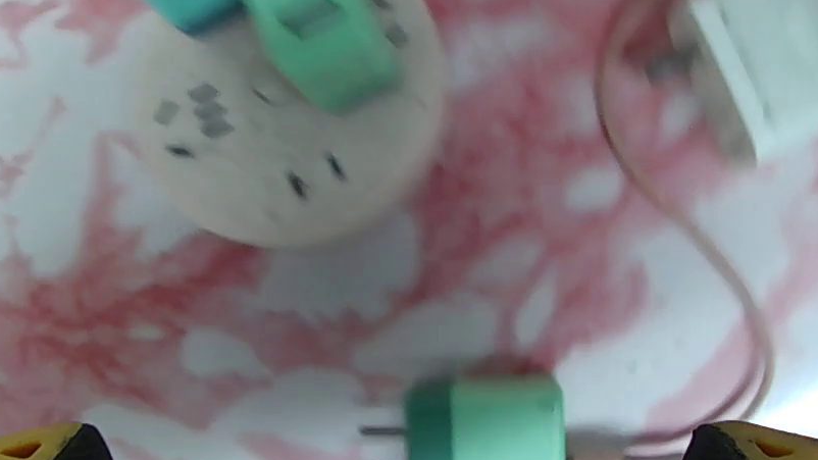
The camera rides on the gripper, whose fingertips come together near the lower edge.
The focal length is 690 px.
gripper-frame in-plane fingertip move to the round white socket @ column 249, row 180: 3.2 cm to the left, 2.2 cm down
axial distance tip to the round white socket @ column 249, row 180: 11.4 cm
